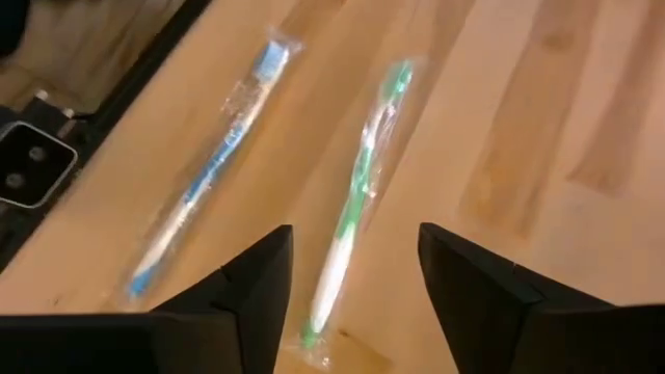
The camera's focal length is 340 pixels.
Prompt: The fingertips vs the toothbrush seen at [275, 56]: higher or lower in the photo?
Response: Lower

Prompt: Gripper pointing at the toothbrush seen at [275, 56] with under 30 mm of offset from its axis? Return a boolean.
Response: False

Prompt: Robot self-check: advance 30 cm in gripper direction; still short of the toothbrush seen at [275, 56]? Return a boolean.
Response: False

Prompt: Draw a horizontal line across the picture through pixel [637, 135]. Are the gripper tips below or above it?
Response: Below

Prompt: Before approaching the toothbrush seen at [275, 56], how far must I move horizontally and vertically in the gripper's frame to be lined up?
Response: Left 50 mm, then up 56 mm

